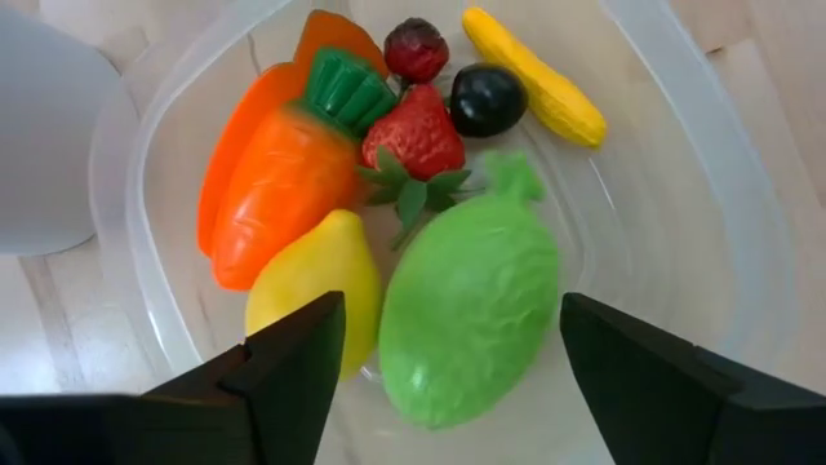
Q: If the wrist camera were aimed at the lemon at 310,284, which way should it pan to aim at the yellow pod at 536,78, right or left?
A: right
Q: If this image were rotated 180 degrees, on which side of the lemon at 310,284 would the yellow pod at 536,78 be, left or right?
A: left
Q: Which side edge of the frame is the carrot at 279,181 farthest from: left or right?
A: right
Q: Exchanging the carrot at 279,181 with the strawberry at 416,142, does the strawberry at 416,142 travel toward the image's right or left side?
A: left
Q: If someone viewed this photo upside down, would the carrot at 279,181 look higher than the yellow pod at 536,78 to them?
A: yes
